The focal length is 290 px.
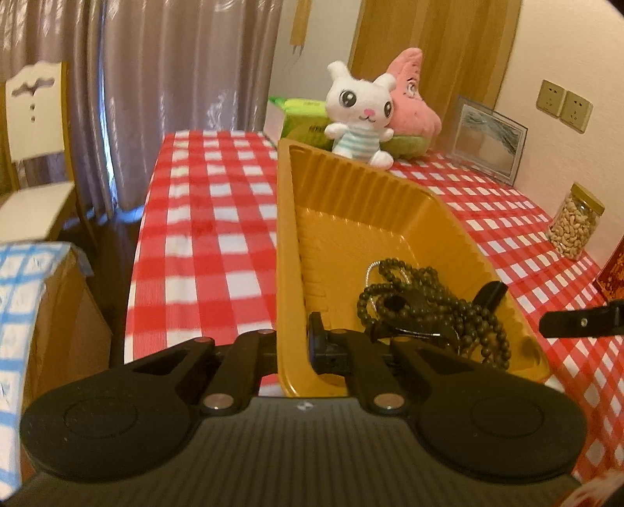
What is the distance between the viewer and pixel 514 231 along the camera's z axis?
1.469 ft

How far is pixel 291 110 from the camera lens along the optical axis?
45.9 cm

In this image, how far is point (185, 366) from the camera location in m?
0.072

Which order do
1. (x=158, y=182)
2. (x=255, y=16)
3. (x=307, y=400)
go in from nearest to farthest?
(x=307, y=400), (x=158, y=182), (x=255, y=16)

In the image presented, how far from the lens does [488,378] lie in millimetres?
60

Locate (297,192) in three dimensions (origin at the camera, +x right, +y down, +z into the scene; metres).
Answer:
(-0.008, -0.061, 0.317)

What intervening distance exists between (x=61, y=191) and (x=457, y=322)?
1307mm

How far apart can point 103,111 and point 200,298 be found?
4.525 ft

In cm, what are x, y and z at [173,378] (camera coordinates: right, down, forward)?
(-3.4, 3.4, 6.5)

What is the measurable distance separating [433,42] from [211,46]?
100.3cm

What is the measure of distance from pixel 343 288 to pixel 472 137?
62.2 cm

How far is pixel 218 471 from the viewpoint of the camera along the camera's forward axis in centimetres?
3.8

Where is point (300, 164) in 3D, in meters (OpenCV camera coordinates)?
(-0.004, -0.088, 0.301)

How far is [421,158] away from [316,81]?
13.65 inches

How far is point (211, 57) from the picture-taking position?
1.084 m

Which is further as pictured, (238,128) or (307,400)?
(238,128)

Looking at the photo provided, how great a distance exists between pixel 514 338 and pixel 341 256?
0.601 feet

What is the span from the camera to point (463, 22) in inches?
18.90

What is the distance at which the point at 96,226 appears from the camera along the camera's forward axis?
1.306 m

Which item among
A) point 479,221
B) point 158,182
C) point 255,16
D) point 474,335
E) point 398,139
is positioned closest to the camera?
point 474,335

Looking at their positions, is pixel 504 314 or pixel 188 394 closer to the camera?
pixel 188 394

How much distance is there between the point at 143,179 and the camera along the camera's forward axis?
53.40 inches

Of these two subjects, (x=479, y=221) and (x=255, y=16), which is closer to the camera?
(x=479, y=221)
